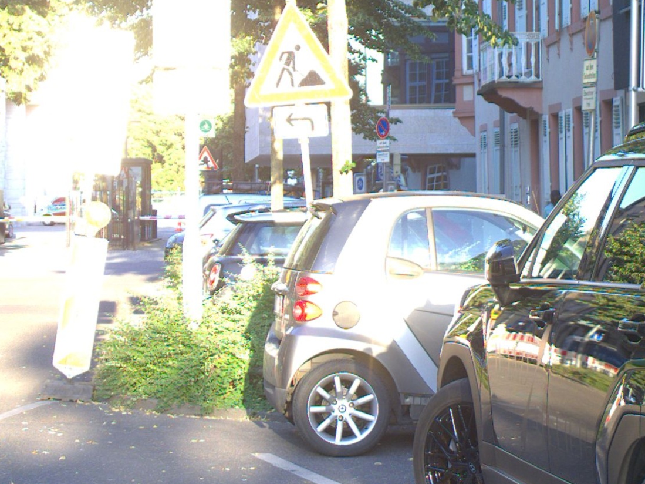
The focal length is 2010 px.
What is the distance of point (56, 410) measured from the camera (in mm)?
14711

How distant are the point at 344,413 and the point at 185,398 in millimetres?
3073

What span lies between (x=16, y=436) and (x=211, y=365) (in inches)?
81.5

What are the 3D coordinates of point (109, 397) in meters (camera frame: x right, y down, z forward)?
(-1.65, 1.20, 15.56)

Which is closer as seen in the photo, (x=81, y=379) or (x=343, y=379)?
(x=343, y=379)

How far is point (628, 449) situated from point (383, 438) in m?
5.67

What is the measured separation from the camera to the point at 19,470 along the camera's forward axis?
11.2 m

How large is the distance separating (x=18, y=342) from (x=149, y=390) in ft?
25.0

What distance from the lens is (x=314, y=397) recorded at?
1179cm

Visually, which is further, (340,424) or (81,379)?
(81,379)

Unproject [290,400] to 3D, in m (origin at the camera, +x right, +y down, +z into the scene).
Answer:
(-0.19, 0.93, 11.87)

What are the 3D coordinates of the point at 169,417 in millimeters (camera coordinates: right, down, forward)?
(-1085, 1235, 14291)

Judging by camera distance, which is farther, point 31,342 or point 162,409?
point 31,342

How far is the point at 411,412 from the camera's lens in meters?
11.9

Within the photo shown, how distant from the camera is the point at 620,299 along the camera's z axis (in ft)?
21.6

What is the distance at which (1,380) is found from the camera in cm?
1740

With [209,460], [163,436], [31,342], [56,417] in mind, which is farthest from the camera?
[31,342]

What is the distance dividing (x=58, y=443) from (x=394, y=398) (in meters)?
2.24

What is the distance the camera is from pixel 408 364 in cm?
1172

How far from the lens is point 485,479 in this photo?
330 inches

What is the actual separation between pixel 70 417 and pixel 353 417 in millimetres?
3231

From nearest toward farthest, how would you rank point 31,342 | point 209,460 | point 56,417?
point 209,460 → point 56,417 → point 31,342

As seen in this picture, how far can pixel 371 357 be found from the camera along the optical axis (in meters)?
12.0
